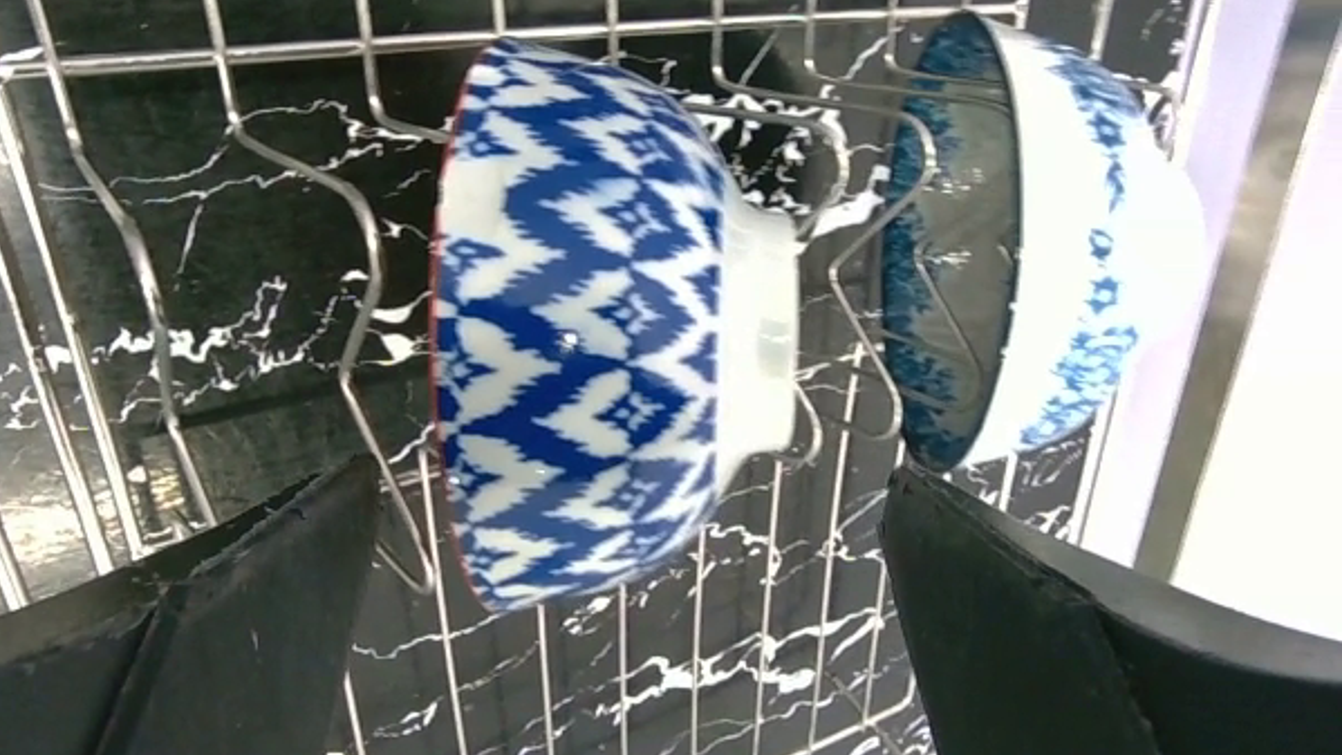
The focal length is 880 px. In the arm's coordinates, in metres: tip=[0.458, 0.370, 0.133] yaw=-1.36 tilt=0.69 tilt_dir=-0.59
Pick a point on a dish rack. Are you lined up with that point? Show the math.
Dish rack: pixel (104, 482)
Where the gripper would land if lowered straight down: (623, 477)
Offset right in the image ≈ -0.085 m
Offset up in the image ≈ -0.037 m
Image right, in the arm's axes = (cos(yaw), sin(yaw)) = (cos(-1.36), sin(-1.36)) = (0.209, -0.978)
Image up, in the arm's axes = (-sin(yaw), cos(yaw)) = (0.978, 0.209)
Move = offset right × image right + offset up × image up = -0.085 × (0.209, -0.978) + (-0.037) × (0.978, 0.209) = (-0.054, 0.075) m
New position = tip + move = (0.458, 0.370) + (-0.054, 0.075) = (0.404, 0.445) m
Length of the move = √((-0.054)² + 0.075²) = 0.092 m
Lined up (within 0.02 m)? 0.092 ≥ 0.02, so no
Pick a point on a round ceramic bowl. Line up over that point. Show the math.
Round ceramic bowl: pixel (617, 299)
Where the gripper would land if lowered straight down: (623, 477)
Offset right in the image ≈ -0.001 m
Offset up in the image ≈ 0.032 m
Image right, in the arm's axes = (cos(yaw), sin(yaw)) = (cos(-1.36), sin(-1.36)) = (0.209, -0.978)
Image up, in the arm's axes = (-sin(yaw), cos(yaw)) = (0.978, 0.209)
Move = offset right × image right + offset up × image up = -0.001 × (0.209, -0.978) + 0.032 × (0.978, 0.209) = (0.031, 0.008) m
New position = tip + move = (0.458, 0.370) + (0.031, 0.008) = (0.489, 0.378) m
Length of the move = √(0.031² + 0.008²) = 0.032 m
Lined up to begin with (within 0.02 m)? 0.032 ≥ 0.02, so no
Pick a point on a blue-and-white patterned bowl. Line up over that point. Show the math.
Blue-and-white patterned bowl: pixel (1056, 229)
Where the gripper would land if lowered straight down: (623, 477)
Offset right in the image ≈ 0.095 m
Offset up in the image ≈ 0.032 m
Image right, in the arm's axes = (cos(yaw), sin(yaw)) = (cos(-1.36), sin(-1.36)) = (0.209, -0.978)
Image up, in the arm's axes = (-sin(yaw), cos(yaw)) = (0.978, 0.209)
Move = offset right × image right + offset up × image up = 0.095 × (0.209, -0.978) + 0.032 × (0.978, 0.209) = (0.051, -0.086) m
New position = tip + move = (0.458, 0.370) + (0.051, -0.086) = (0.509, 0.284) m
Length of the move = √(0.051² + (-0.086)²) = 0.100 m
Lined up to begin with (within 0.02 m)? 0.100 ≥ 0.02, so no
